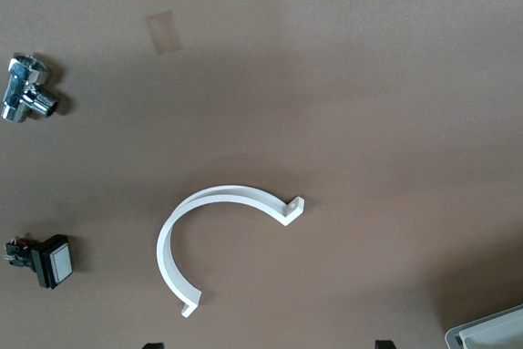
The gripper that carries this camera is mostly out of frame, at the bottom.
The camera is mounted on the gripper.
Sideways adjustment for the curved white plastic clip near x=166, y=251?
1) left: 129 mm 2) right: 129 mm
1) left: 129 mm
distance from fingertips to the chrome fitting near x=25, y=87?
1) 935 mm 2) 306 mm 3) 535 mm
2) 306 mm
What forward distance along the tool axis separates the fingertips from the curved white plastic clip near x=166, y=251?
1) 218 mm 2) 499 mm 3) 330 mm
1) 218 mm
